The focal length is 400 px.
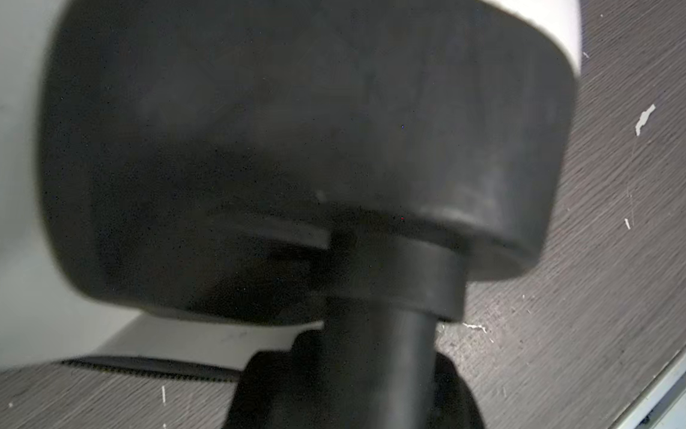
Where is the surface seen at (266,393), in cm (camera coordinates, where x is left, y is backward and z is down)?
(1.2, -6.6, 2.7)

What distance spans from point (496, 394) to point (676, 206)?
21.8cm

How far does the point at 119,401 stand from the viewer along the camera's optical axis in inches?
9.53

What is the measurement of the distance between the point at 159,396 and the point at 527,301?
0.26 meters

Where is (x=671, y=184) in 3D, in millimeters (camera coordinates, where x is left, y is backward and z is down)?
(-279, -341, -24)

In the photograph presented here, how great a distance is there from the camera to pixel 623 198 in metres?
0.33

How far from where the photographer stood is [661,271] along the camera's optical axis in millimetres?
327

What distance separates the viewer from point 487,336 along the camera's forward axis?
292 mm

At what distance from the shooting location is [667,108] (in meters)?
0.35

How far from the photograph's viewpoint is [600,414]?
30.0 centimetres

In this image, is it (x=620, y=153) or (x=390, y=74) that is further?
(x=620, y=153)

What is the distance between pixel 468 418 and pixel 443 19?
56 mm

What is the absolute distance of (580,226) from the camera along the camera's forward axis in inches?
12.56

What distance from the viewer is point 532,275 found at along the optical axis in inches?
12.02

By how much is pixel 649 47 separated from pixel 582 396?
28.9 centimetres

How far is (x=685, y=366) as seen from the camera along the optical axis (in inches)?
12.57

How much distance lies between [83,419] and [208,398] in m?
0.07

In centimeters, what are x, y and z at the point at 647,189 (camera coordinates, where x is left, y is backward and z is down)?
(-25.4, -33.6, -2.0)
